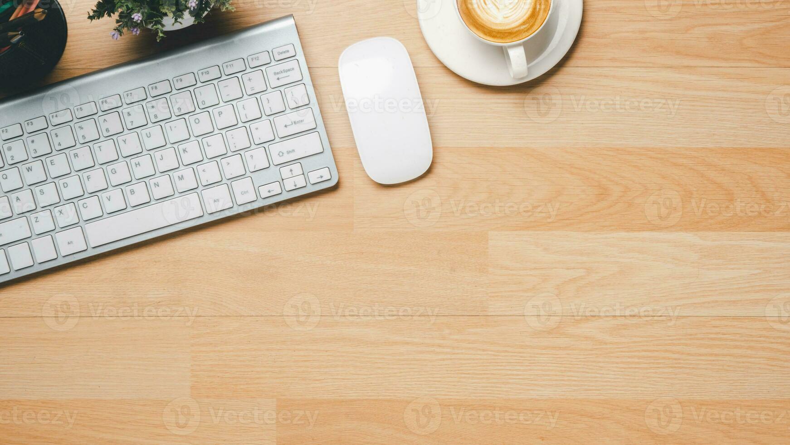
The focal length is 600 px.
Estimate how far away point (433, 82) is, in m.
0.490
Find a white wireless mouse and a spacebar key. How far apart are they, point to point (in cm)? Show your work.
White wireless mouse: at (385, 110), depth ≈ 46.4 cm
Spacebar key: at (143, 220), depth ≈ 46.8 cm
Difference in the image plane ≈ 20.6 cm
Depth difference = 46.8 − 46.4 = 0.4 cm
Total distance = √(difference in the image plane² + depth difference²) = √(20.6² + 0.4²) = 20.6 cm
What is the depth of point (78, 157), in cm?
46.6
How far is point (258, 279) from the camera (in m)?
0.495
